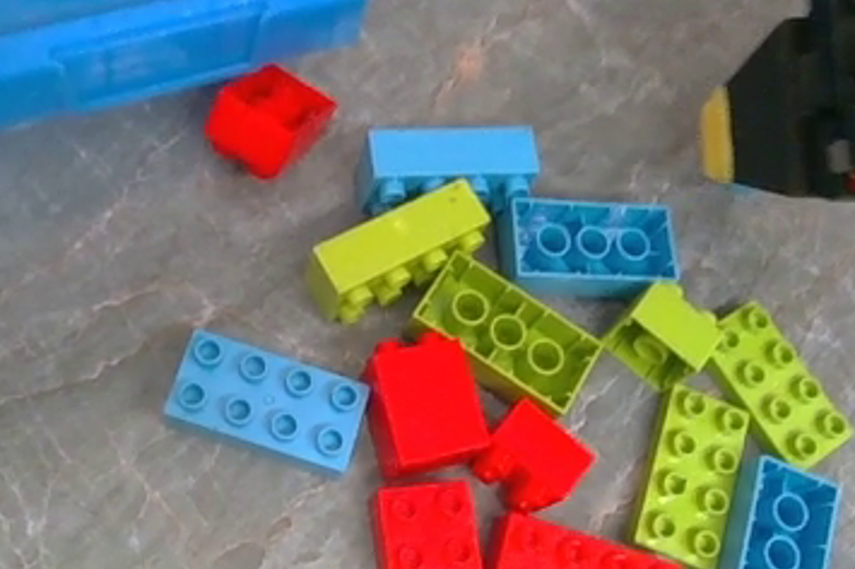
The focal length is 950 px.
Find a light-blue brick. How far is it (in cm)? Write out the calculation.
Position in the image: (408, 162)
Endpoints: (357, 169), (538, 169)
Span in pixels = 538 - 357 = 181 px
Physical span ≈ 6.7 cm
Distance from the camera = focal length * physical span / span in pixels = 950 * 6.7 / 181 = 35.2 cm
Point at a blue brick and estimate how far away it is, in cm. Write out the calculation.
Position in the image: (273, 403)
Endpoints: (179, 373), (357, 432)
Span in pixels = sqrt((357 - 179)^2 + (432 - 373)^2) = 188 px
Physical span ≈ 6.3 cm
Distance from the camera = focal length * physical span / span in pixels = 950 * 6.3 / 188 = 31.8 cm
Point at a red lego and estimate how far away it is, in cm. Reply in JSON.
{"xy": [422, 524], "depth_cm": 31.3}
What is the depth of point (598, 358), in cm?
36.5
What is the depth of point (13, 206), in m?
0.347
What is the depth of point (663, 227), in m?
0.364
